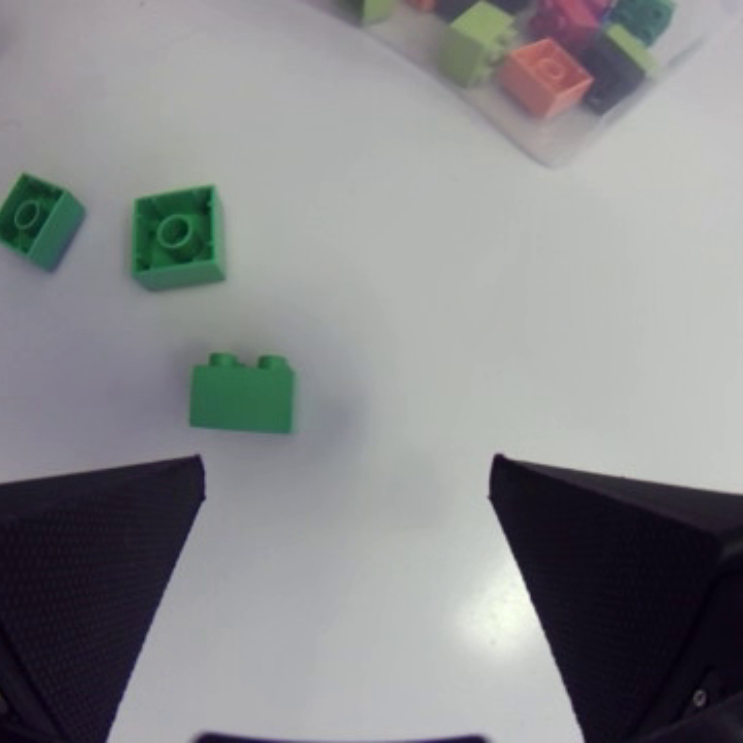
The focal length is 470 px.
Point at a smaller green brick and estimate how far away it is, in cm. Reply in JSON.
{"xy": [240, 401], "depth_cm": 13.7}
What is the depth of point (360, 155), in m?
0.189
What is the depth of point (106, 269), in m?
0.173
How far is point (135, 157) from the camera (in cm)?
18.3
